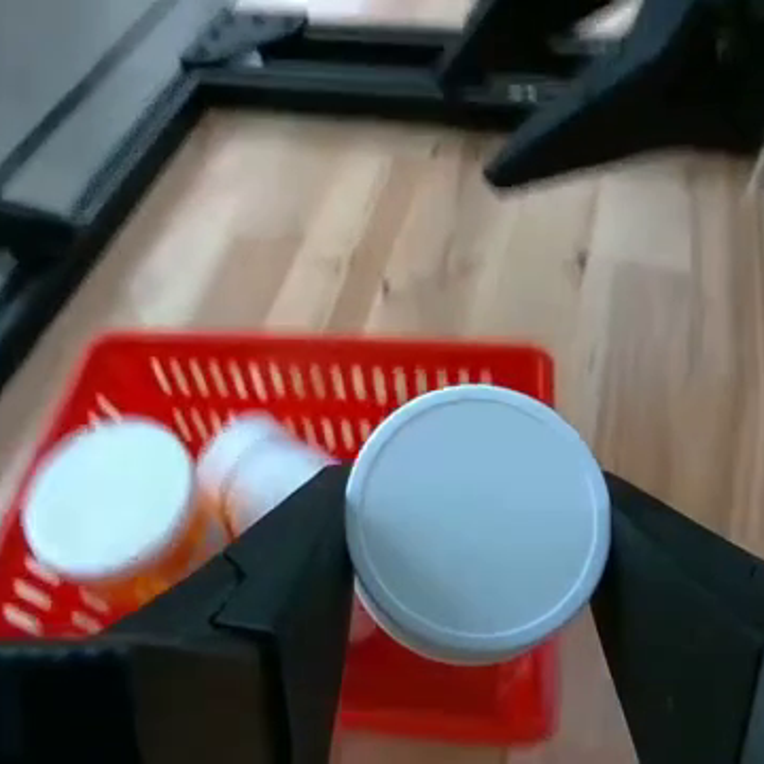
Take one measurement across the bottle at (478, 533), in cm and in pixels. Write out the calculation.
Physical size ≈ 3.8 cm
Opposite edges: (478, 385), (478, 663)
Size in pixels = 663 - 385 = 278 px
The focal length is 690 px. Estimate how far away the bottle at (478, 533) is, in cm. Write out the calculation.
Distance = focal length · physical size / size in pixels = 690 · 3.8 / 278 = 9.4 cm
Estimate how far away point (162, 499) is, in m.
0.18
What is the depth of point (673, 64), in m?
0.17
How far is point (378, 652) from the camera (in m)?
0.21
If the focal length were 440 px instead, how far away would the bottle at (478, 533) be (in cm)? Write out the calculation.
Distance = focal length · physical size / size in pixels = 440 · 3.8 / 278 = 6.0 cm
